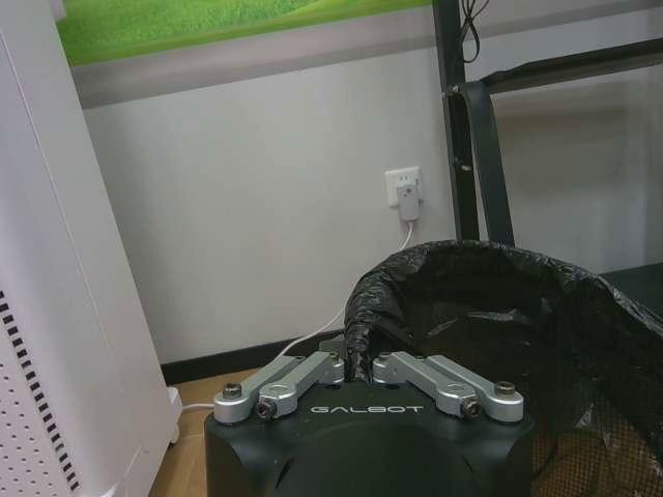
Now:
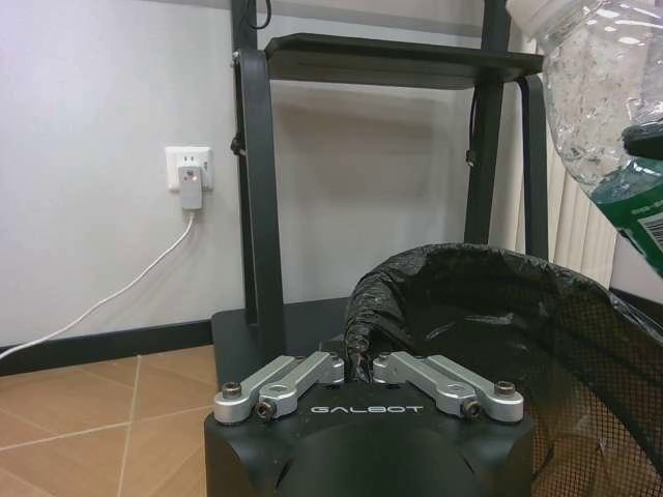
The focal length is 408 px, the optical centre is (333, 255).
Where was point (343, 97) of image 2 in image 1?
[532, 99]
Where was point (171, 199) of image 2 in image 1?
[391, 213]
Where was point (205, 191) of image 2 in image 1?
[419, 203]
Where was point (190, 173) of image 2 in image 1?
[408, 190]
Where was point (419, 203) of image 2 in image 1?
[615, 184]
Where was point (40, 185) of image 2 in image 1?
[299, 217]
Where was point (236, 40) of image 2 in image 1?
[449, 75]
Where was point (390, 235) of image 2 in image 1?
[587, 220]
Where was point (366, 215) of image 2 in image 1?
[561, 204]
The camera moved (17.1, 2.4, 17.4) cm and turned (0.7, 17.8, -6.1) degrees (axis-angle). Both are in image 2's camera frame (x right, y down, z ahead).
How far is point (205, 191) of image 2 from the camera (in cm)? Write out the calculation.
Same point in image 1: (419, 203)
Lens distortion: small
With the camera's turn undone = (419, 203) rotated by (-0.7, -17.8, 6.1) degrees = (296, 212)
Parallax in x = 296 - 205 = 91 px
Pixels from centre = 296 - 333 = -37 px
Depth = (focal length * move right - pixels from centre * move ahead) / parallax = (408 * 17.1 - (-37) * 17.4) / 91 = (6976.8 - (-643.8)) / 91 = 7620.6 / 91 = 83.7 cm
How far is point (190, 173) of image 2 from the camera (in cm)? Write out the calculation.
Same point in image 1: (408, 190)
Lens distortion: small
With the camera's turn undone = (408, 190) rotated by (-0.7, -17.8, 6.1) degrees = (287, 197)
Parallax in x = 287 - 190 = 97 px
Pixels from centre = 287 - 333 = -46 px
Depth = (focal length * move right - pixels from centre * move ahead) / parallax = (408 * 17.1 - (-46) * 17.4) / 97 = (6976.8 - (-800.4)) / 97 = 7777.2 / 97 = 80.2 cm
